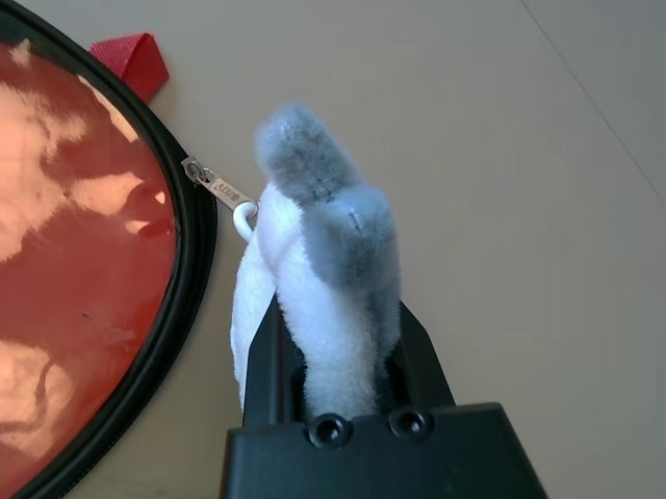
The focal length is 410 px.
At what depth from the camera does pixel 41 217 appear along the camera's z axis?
166 mm

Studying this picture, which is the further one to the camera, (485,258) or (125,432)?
(485,258)

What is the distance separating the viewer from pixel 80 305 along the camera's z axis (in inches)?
6.56

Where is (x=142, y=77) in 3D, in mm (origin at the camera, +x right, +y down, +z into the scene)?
(-86, -80, 189)

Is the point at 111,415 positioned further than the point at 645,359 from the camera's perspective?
No

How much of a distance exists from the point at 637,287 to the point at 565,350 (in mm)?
80

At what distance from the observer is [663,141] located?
30.0 centimetres

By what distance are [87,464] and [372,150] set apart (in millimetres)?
189

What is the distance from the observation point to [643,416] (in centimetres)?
26.8

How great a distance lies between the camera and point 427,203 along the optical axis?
0.22m

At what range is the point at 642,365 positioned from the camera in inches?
10.72

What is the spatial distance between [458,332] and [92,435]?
17.9cm

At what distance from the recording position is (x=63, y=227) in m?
0.17

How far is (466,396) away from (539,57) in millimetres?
218

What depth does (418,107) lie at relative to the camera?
22.7 cm

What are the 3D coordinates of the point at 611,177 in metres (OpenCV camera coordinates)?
(0.194, -0.049, 0.278)

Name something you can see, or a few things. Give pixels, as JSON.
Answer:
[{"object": "white fluffy ball", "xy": [323, 282]}]

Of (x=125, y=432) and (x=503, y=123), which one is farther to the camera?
(x=503, y=123)
